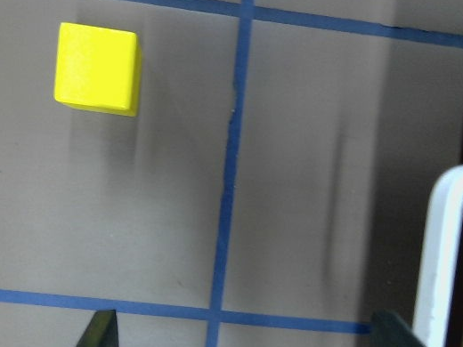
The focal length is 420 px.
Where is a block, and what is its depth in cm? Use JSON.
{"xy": [98, 60], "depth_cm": 26.8}
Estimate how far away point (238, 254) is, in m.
0.343
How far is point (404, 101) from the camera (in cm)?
33.7
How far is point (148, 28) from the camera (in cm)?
31.8
